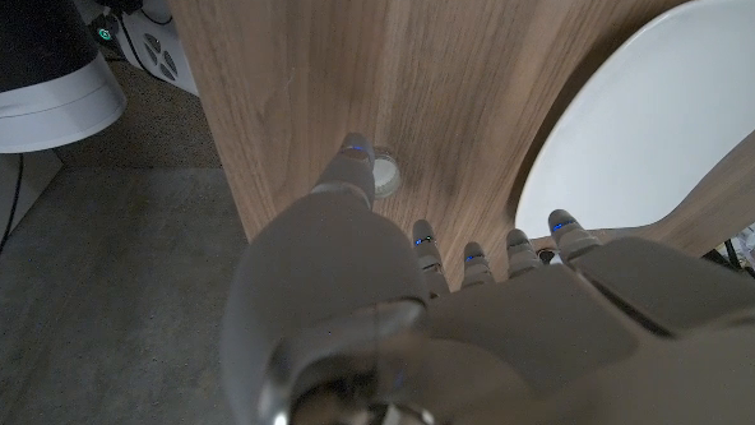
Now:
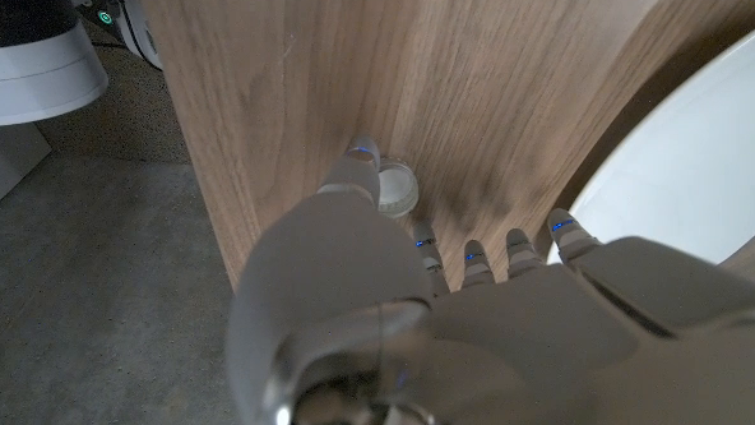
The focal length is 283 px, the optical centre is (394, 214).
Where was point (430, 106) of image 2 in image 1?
[402, 108]
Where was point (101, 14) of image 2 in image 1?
[100, 31]
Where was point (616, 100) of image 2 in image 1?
[551, 88]
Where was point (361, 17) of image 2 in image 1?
[343, 50]
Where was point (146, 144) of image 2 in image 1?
[151, 151]
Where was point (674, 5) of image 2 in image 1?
[580, 15]
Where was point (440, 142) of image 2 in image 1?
[414, 134]
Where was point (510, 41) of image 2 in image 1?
[457, 54]
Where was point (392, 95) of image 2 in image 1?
[371, 102]
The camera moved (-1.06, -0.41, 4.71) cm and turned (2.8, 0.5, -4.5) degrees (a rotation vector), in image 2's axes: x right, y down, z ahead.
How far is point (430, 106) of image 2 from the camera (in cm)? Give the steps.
In image 1: (402, 108)
Lens distortion: small, but non-square pixels can throw off triangulation
Depth by eye ≈ 15.2 cm
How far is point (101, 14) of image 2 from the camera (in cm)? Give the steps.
In image 1: (100, 31)
Lens distortion: small, but non-square pixels can throw off triangulation
Depth by eye ≈ 61.1 cm
